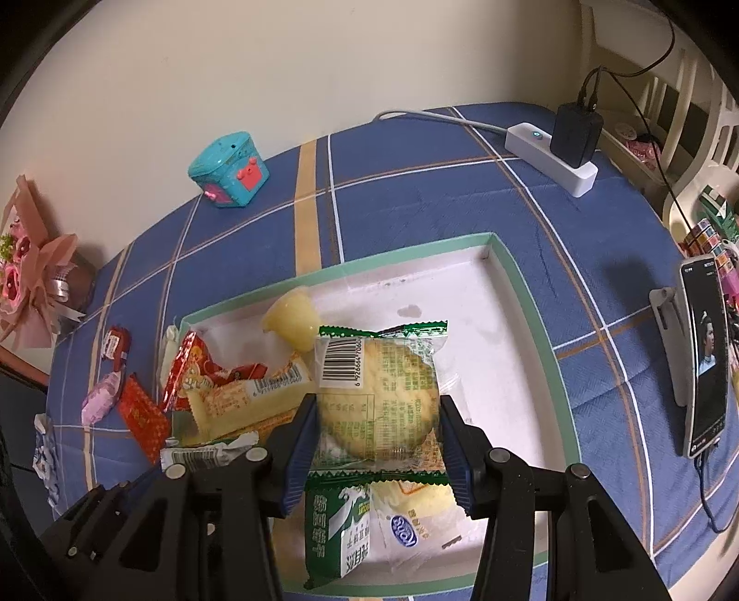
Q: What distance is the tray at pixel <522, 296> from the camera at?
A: 7.1 inches
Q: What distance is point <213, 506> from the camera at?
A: 2.4 inches
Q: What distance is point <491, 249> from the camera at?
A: 8.1 inches
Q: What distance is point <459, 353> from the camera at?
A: 7.8 inches
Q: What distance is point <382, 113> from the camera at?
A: 13.8 inches
